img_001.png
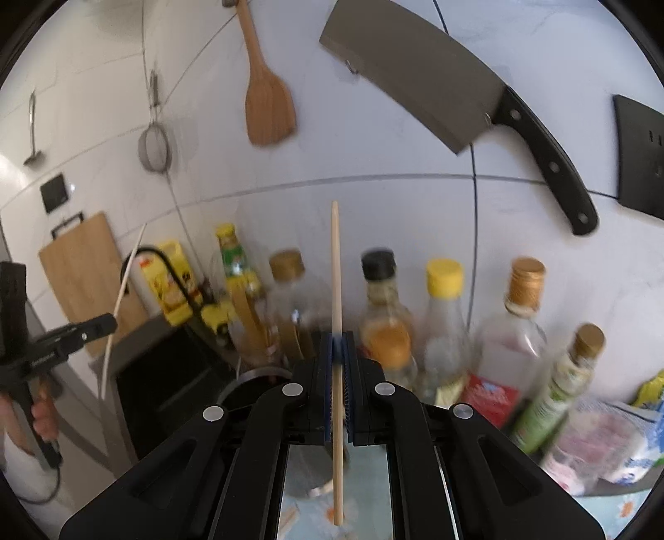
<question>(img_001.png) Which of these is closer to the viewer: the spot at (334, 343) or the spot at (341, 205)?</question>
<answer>the spot at (334, 343)</answer>
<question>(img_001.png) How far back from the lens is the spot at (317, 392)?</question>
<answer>about 8.0 cm</answer>
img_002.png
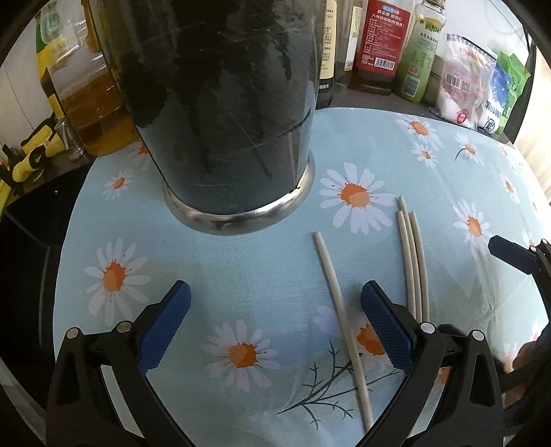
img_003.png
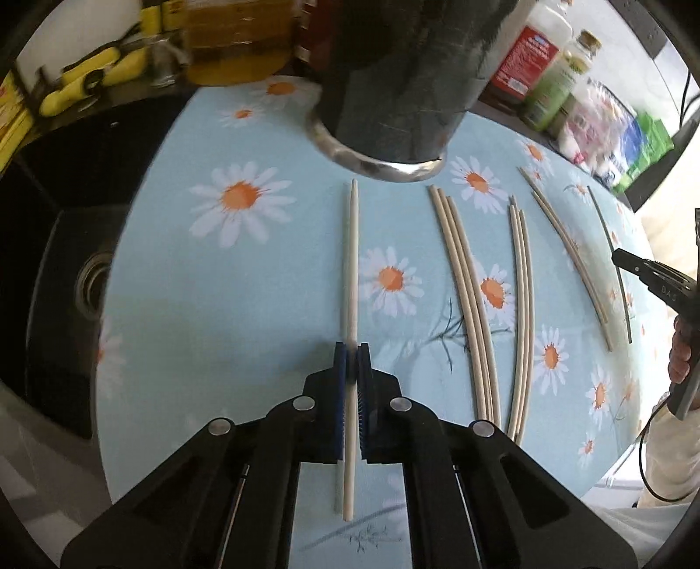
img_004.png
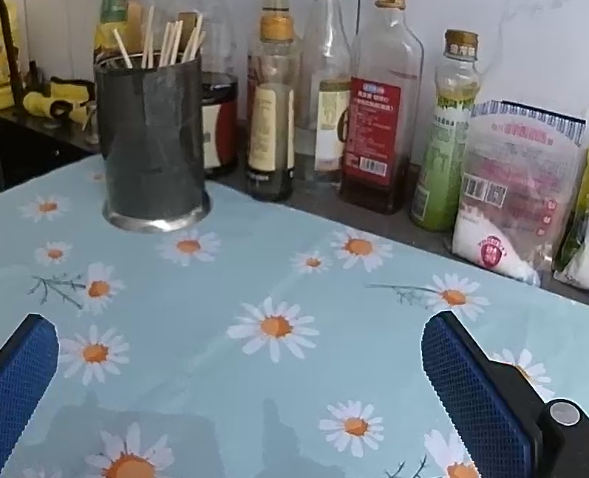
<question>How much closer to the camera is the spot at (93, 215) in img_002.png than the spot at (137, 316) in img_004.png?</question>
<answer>19.1 cm</answer>
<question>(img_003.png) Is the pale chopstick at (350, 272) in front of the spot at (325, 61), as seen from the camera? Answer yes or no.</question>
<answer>yes</answer>
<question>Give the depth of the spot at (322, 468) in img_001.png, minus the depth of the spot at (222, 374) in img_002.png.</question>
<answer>13.2 cm</answer>
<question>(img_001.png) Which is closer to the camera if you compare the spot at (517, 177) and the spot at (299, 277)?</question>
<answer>the spot at (517, 177)</answer>
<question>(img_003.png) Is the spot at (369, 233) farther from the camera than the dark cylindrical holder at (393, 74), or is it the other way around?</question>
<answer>the spot at (369, 233)</answer>
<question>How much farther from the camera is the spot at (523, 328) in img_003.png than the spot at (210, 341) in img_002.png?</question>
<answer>5.6 cm</answer>
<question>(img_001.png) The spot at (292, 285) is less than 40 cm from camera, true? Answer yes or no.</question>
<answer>yes</answer>
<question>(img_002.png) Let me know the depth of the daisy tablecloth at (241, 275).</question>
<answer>about 11.9 cm</answer>
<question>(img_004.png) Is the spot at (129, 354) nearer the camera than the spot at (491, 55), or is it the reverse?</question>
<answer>the spot at (129, 354)</answer>
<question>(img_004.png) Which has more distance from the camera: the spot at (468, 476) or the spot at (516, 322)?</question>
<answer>the spot at (516, 322)</answer>
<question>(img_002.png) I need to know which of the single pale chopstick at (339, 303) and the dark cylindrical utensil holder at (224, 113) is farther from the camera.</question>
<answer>the single pale chopstick</answer>
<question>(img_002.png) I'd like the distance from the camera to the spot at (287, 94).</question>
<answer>about 7.1 cm</answer>
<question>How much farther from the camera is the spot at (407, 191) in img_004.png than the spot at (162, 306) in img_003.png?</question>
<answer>38.9 cm</answer>
